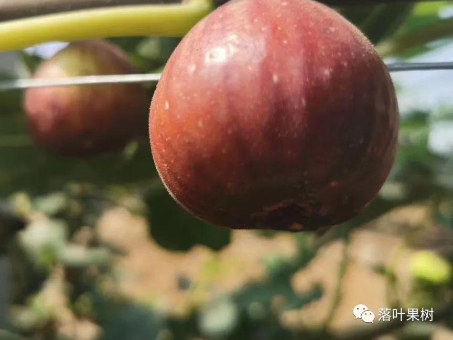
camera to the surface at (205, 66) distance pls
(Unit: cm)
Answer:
about 18.4 centimeters
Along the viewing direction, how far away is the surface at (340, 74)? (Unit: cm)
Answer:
about 18.1 centimeters
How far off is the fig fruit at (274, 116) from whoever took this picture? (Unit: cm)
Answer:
about 18.0 centimeters
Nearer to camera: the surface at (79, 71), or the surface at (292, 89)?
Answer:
the surface at (292, 89)
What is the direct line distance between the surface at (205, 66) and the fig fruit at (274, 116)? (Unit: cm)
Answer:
about 1.8 centimeters
